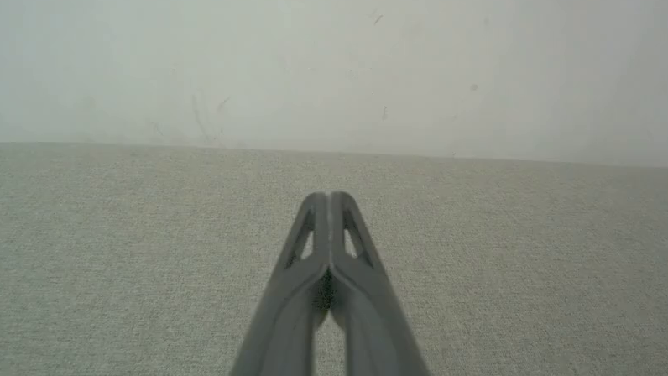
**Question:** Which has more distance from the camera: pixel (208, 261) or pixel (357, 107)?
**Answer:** Pixel (357, 107).

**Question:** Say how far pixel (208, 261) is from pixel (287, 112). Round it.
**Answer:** ~29 centimetres.

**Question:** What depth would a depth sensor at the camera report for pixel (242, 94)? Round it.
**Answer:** ~52 centimetres.

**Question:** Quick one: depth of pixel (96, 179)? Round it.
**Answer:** ~37 centimetres.

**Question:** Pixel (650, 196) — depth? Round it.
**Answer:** ~37 centimetres.

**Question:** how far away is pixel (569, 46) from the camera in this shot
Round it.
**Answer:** ~49 centimetres.

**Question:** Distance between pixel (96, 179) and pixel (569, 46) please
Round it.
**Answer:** ~54 centimetres.

